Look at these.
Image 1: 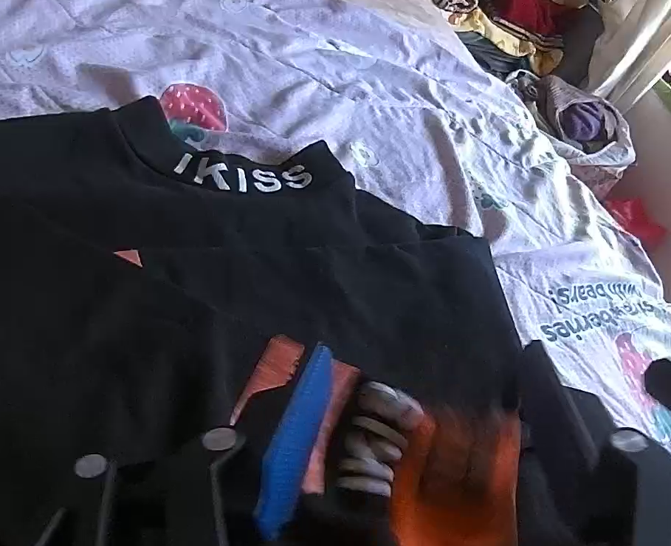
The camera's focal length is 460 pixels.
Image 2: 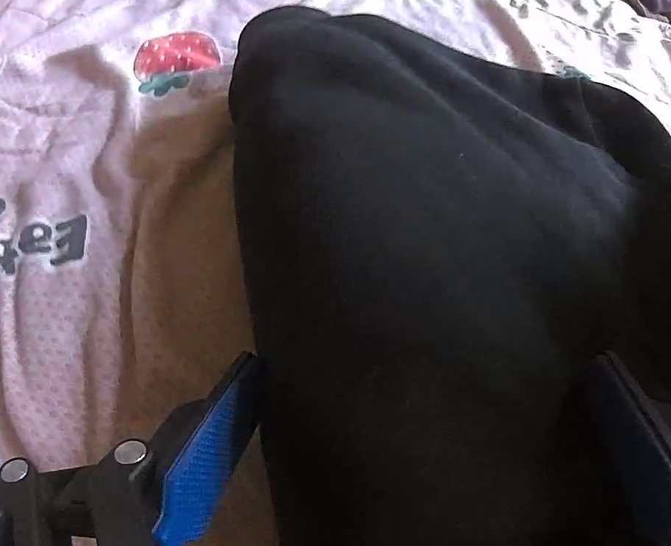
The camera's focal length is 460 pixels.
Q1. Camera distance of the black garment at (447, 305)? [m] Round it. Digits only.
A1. 0.10

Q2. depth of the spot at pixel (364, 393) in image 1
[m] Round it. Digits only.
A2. 0.21

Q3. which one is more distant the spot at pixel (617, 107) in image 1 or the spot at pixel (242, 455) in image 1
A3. spot at pixel (617, 107) in image 1

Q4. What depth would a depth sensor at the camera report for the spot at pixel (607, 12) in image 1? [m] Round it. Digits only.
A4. 1.41

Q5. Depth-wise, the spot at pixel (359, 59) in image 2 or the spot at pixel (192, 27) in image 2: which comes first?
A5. spot at pixel (359, 59) in image 2

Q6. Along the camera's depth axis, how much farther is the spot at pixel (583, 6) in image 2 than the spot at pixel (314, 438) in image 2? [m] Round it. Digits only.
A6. 0.30

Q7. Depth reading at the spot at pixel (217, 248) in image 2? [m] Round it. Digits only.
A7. 0.17

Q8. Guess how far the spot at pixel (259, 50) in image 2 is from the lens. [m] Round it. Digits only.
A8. 0.17

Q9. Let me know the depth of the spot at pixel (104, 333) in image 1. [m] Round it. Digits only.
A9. 0.17

